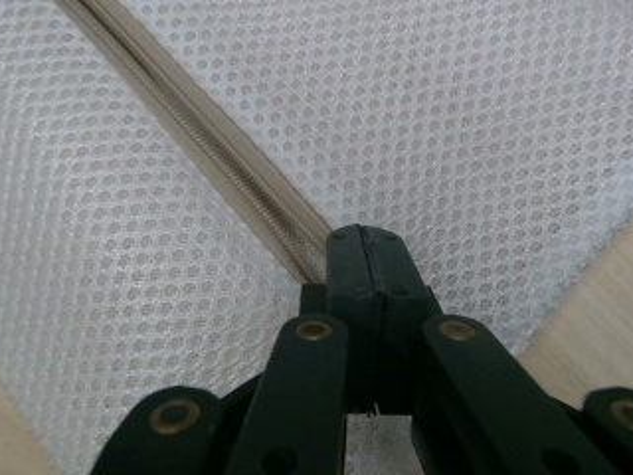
measured distance the spot at (x=226, y=367) to the zipper tape seen at (x=202, y=127): 5.4 cm
distance camera to the zipper tape seen at (x=202, y=127): 10.0 cm
farthest of the spot at (x=20, y=181) and the spot at (x=408, y=113): the spot at (x=20, y=181)
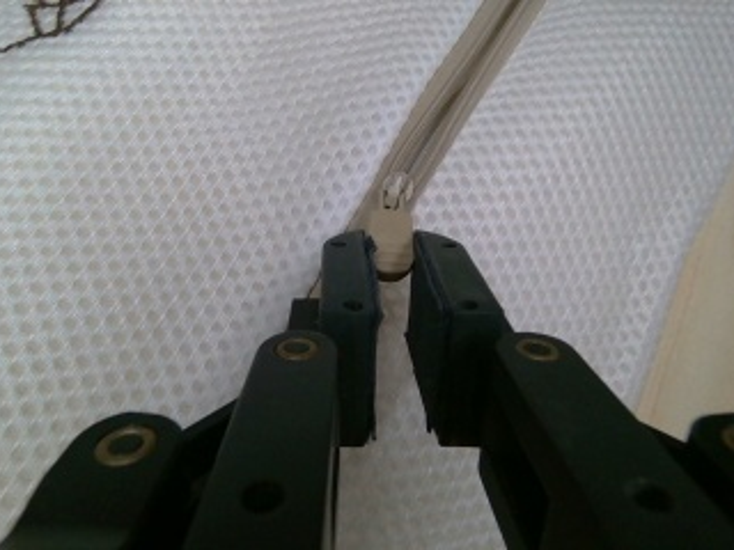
measured distance the closed zipper tape seen at (x=455, y=85) to the spot at (x=292, y=177): 5.6 cm
distance camera to the closed zipper tape seen at (x=455, y=85): 14.5 cm
